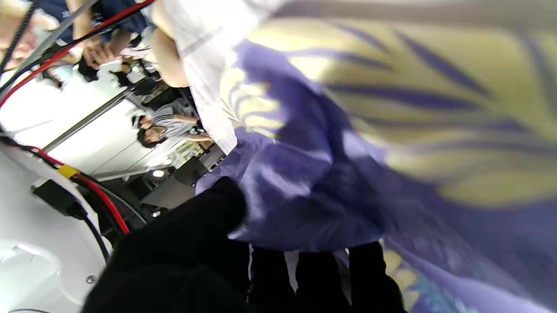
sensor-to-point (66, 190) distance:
0.214 meters
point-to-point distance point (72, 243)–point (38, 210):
0.039 meters
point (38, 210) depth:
0.191 meters
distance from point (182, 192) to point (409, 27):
1.092 meters
